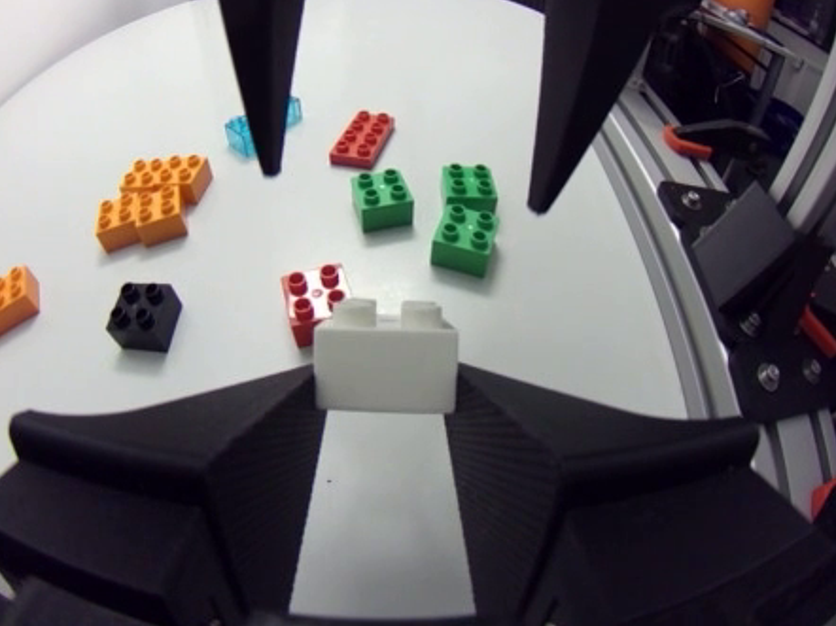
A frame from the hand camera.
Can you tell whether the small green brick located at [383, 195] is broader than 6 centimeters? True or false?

false

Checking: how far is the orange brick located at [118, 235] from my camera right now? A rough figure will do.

Roughly 0.24 meters.

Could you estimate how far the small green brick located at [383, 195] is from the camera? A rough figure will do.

About 0.25 meters from the camera.

